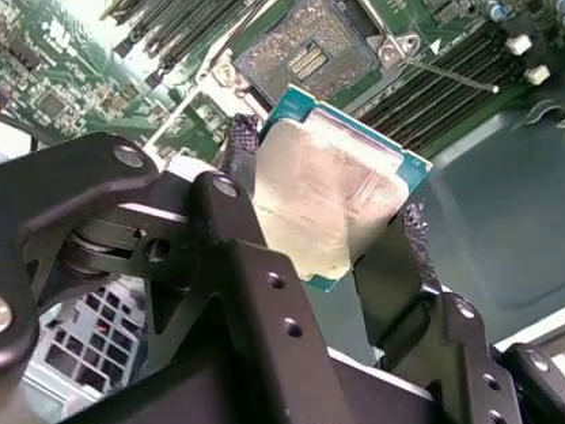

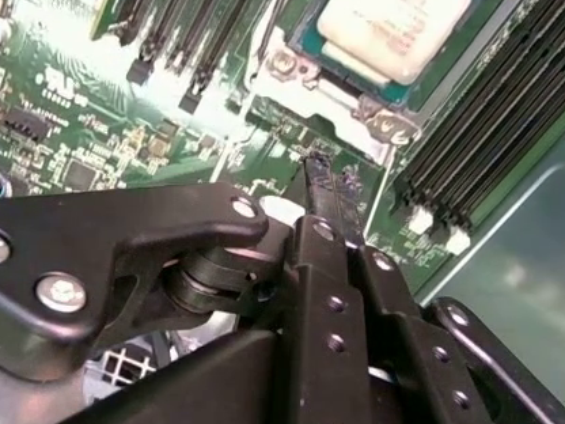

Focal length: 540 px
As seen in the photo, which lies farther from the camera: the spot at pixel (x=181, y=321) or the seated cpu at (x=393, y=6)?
The seated cpu at (x=393, y=6).
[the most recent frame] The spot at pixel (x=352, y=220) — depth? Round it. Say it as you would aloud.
Six inches.
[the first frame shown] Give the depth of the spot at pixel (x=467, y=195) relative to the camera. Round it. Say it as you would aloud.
Eleven inches.
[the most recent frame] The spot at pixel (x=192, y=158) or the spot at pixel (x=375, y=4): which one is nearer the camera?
The spot at pixel (x=375, y=4).
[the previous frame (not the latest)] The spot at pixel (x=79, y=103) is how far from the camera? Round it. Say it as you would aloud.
Twelve inches.
